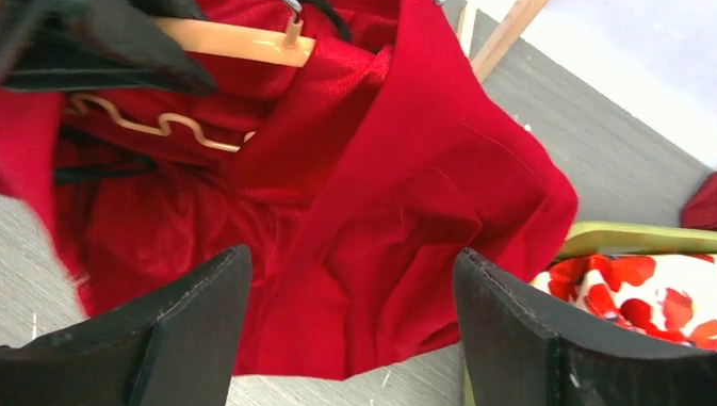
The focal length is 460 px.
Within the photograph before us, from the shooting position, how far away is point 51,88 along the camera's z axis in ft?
0.519

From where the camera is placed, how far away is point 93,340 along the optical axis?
0.073m

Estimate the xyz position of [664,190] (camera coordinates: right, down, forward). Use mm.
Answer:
(373, -15, 558)

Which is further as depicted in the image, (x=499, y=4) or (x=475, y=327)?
(x=499, y=4)

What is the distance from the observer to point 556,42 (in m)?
0.577

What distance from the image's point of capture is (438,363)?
1.532 feet

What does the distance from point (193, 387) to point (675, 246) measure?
0.402 metres

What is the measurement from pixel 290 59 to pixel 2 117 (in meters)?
0.108

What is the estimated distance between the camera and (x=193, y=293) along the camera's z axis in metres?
0.101

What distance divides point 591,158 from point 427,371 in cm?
32.1

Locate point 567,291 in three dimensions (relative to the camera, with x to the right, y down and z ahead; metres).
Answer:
(0.187, 0.079, 0.411)

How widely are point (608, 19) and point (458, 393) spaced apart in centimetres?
44.9

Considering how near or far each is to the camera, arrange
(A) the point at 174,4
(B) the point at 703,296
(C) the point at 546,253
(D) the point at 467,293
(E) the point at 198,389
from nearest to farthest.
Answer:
(E) the point at 198,389 < (D) the point at 467,293 < (A) the point at 174,4 < (C) the point at 546,253 < (B) the point at 703,296

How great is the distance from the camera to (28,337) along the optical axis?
419 millimetres

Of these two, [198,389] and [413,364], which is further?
[413,364]

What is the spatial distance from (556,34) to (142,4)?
547 millimetres

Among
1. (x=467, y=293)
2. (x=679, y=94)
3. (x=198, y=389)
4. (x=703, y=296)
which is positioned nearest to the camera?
(x=198, y=389)

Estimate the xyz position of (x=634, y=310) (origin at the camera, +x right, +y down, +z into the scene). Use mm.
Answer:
(223, 87, 371)

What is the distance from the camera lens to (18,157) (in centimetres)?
17.1

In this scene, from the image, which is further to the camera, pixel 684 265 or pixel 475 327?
pixel 684 265

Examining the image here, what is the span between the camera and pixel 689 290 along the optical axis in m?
0.354

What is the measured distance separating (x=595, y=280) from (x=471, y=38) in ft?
1.107

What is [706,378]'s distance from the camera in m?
0.045
